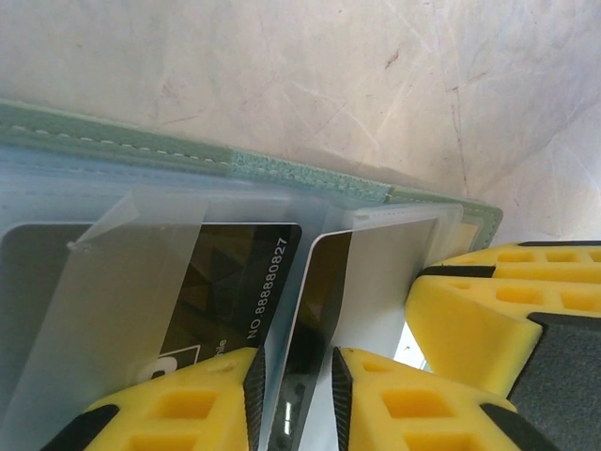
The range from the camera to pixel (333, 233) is 81 mm.
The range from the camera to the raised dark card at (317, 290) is 85 mm.
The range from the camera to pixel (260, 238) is 73 mm.
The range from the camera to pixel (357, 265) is 91 mm.
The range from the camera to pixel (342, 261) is 86 mm.
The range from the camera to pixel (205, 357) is 78 mm.
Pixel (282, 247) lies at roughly 77 mm from the camera.
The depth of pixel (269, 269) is 77 mm.
